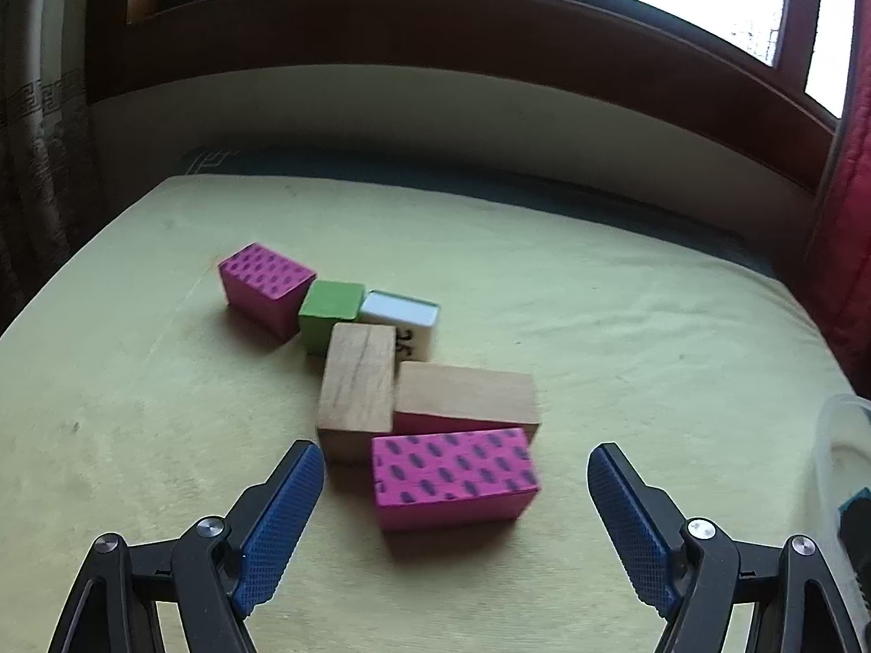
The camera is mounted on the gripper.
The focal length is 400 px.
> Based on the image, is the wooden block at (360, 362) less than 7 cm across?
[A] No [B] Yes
B
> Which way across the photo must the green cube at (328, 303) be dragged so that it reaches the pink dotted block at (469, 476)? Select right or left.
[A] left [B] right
B
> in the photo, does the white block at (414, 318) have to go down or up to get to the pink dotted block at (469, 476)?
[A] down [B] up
A
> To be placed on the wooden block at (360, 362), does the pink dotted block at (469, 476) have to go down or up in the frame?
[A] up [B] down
A
